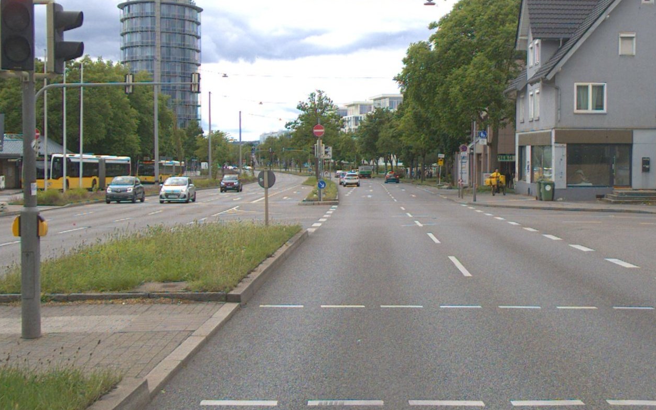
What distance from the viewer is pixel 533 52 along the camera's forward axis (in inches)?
1899

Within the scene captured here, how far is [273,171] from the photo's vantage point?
19773 mm

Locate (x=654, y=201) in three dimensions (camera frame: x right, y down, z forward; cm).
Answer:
(1621, -17, 4104)

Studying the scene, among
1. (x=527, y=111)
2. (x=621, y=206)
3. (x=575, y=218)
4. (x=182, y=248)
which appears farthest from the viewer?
(x=527, y=111)

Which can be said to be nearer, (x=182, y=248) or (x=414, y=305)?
(x=414, y=305)

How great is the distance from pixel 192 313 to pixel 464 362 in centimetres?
345

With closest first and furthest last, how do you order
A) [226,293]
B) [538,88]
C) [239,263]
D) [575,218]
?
1. [226,293]
2. [239,263]
3. [575,218]
4. [538,88]

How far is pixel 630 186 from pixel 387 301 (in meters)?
35.9

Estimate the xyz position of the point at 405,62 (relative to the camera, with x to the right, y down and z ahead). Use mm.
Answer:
(5826, -10247, 63290)

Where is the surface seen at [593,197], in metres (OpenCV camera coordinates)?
(13.74, -0.33, 42.97)

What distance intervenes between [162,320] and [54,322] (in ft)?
3.45

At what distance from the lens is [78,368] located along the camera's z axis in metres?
6.68

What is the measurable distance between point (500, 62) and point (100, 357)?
54.5 metres

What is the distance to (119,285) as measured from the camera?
10.3m

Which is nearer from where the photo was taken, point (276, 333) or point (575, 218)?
point (276, 333)

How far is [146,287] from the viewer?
1046cm

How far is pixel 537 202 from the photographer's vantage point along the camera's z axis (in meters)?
40.8

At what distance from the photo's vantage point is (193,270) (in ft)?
36.1

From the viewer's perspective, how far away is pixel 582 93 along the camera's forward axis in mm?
43092

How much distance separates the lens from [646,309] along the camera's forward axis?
31.9 ft

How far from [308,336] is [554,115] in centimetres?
3747

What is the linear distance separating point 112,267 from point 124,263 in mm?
272

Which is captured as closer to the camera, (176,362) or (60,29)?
(176,362)
